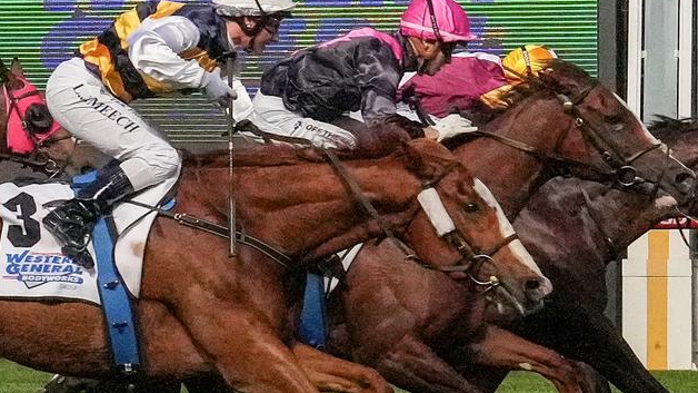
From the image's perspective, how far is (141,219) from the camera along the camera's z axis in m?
6.11

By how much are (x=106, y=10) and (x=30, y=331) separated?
25.9 ft

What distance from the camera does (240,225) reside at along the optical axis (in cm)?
615

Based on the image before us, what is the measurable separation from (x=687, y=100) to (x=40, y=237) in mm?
8135

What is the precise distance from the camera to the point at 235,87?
6577mm

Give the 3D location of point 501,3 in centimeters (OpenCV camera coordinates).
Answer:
(110, -139, 1350)

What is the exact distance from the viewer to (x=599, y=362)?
771 centimetres

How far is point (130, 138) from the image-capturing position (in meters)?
6.27

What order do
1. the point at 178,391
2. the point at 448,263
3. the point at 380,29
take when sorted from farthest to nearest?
the point at 380,29
the point at 178,391
the point at 448,263

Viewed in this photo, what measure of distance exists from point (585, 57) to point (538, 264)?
6.07 meters

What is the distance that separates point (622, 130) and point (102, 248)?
92.3 inches

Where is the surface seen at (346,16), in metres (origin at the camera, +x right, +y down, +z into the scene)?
(-0.02, -1.30, 13.44)

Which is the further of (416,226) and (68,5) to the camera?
(68,5)

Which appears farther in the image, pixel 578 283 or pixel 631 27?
pixel 631 27

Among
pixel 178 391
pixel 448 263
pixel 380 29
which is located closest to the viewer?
pixel 448 263

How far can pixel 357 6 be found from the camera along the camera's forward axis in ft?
44.2

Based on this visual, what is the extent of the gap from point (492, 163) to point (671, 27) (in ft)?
21.7

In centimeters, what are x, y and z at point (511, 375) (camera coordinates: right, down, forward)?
(116, 128, 1329)

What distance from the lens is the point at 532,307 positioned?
5.94m

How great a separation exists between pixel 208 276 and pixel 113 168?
0.51 m

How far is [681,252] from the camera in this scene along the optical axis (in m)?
13.0

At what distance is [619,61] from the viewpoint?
13739 mm
